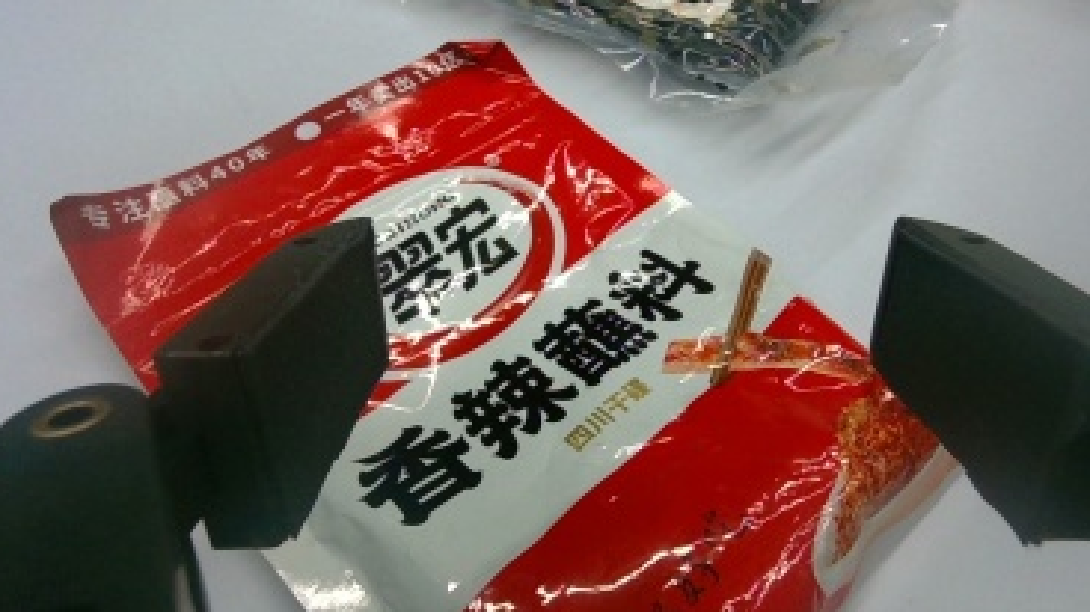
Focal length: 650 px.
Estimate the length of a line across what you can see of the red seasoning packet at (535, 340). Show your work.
True size: about 15.2 cm
Edges: (271, 555), (697, 209)
Size in pixels = sqrt((697 - 271)^2 + (555 - 209)^2) = 549 px
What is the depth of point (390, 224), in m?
0.198
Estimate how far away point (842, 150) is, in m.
0.238
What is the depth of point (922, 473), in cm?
14.9
